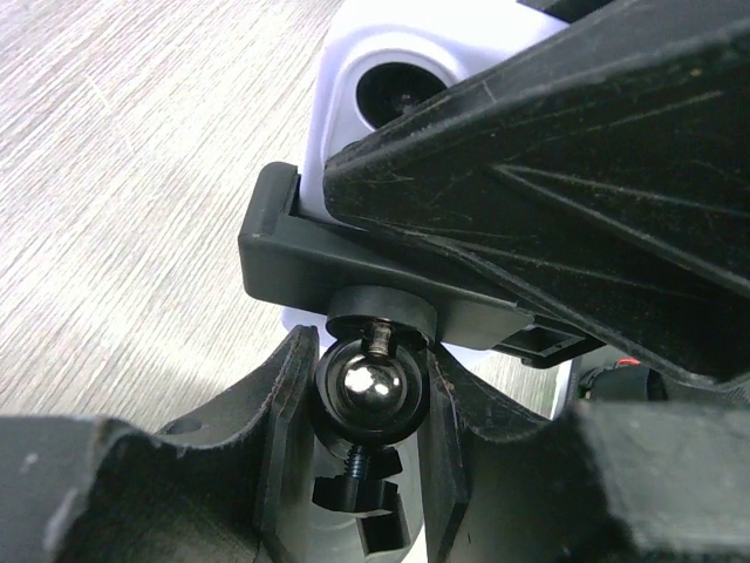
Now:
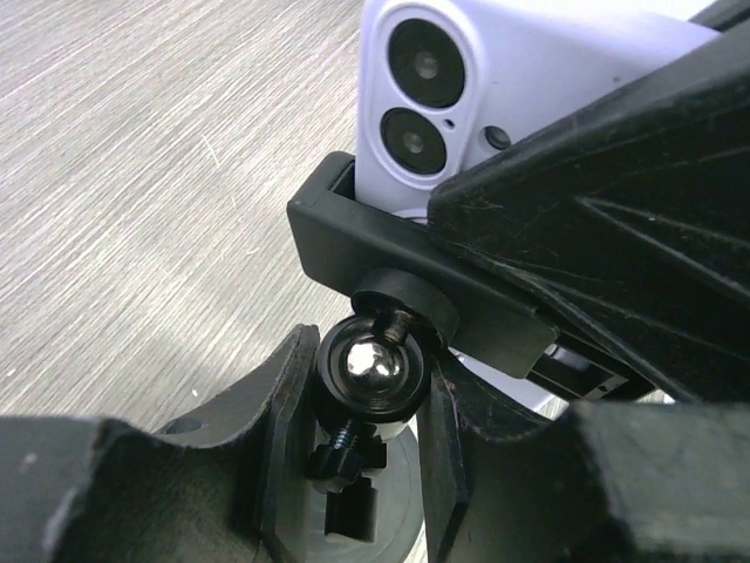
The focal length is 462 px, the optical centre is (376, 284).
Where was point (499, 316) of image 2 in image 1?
moved
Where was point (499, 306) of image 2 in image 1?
moved
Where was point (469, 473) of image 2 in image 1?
on the gripper
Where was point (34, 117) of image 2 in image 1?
out of view
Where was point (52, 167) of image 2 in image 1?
out of view
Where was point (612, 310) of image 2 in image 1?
moved
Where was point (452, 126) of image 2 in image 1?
moved
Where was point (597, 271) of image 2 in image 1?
moved
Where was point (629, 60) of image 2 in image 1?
out of view
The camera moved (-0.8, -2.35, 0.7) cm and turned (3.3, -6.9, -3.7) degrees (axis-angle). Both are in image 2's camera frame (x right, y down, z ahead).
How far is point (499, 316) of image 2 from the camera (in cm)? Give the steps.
In image 1: it moved, so can't triangulate
Depth ≈ 10.3 cm
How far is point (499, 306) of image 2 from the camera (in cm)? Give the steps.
In image 1: it moved, so can't triangulate
Depth ≈ 10.0 cm
